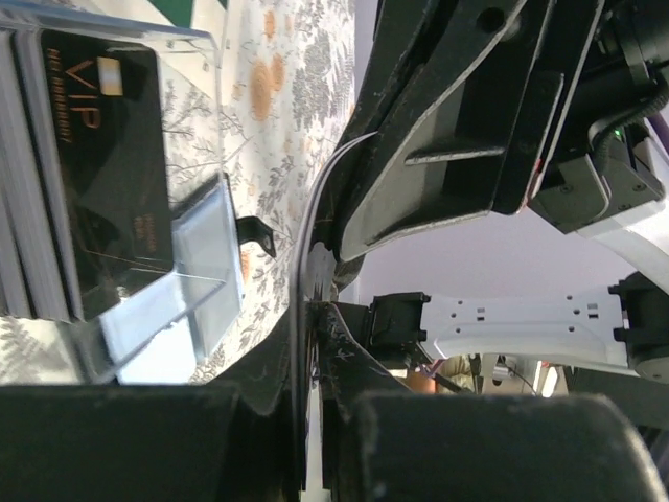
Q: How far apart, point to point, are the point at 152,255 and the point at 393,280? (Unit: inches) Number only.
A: 30.3
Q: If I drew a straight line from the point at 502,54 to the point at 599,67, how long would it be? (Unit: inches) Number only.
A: 4.4
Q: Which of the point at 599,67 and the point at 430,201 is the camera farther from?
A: point at 599,67
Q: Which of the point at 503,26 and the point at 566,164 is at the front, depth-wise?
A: point at 503,26
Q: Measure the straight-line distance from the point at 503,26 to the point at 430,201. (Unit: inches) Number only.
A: 2.2
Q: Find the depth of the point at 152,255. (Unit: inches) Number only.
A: 6.7
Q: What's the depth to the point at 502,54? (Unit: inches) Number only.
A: 5.8
